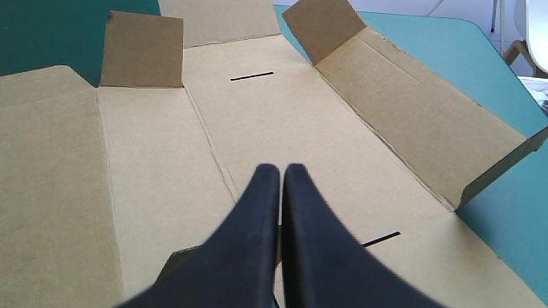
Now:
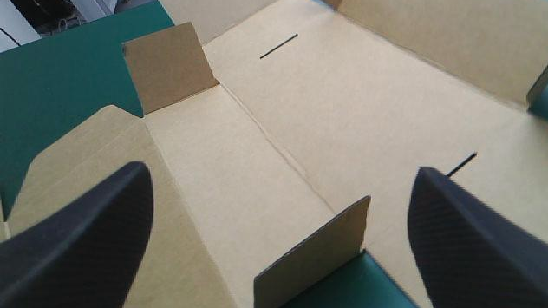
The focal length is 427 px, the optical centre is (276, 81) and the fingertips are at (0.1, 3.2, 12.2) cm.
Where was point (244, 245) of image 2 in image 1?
[154, 239]
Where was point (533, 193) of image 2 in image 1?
[438, 284]
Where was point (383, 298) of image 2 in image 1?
out of view
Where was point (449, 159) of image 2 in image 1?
[374, 229]
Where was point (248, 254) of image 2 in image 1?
[154, 249]
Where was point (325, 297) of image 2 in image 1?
out of view
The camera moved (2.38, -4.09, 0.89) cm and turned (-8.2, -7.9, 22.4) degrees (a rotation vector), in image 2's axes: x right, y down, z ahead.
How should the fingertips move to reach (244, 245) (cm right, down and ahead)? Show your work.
Same point in image 1: (154, 239)
Lens distortion: small
Without the rotation = (154, 239) rotated by (8.2, 7.9, -22.4) degrees = (271, 192)
Disparity in y = 192 − 245 = -53 px
Pixels from centre = 192 − 81 = 111 px
Depth = (focal length × move down − pixels from centre × move ahead) / disparity = (427 × (-4.09) − 111 × 0.89) / (-53) = (-1746.43 − 98.79) / (-53) = -1845.22 / (-53) = 34.8 cm
Right of the camera ≈ -2.5 cm
Down from the camera ≈ 13.3 cm
Offset = (right, down, depth) − fingertips = (-2.5, 13.3, 34.8) − (0.1, 3.2, 12.2) = (-2.6, 10.1, 22.6) cm
Is that point where the fingertips would close? no
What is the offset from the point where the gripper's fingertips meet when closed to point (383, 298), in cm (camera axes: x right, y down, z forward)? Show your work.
Same point in image 1: out of view, so can't triangulate
Depth ≈ 29.1 cm
Right of the camera ≈ 7.2 cm
Down from the camera ≈ 14.6 cm
Offset = (right, down, depth) − fingertips = (7.2, 14.6, 29.1) − (0.1, 3.2, 12.2) = (7.1, 11.4, 16.9) cm
Is that point where the fingertips would close? no
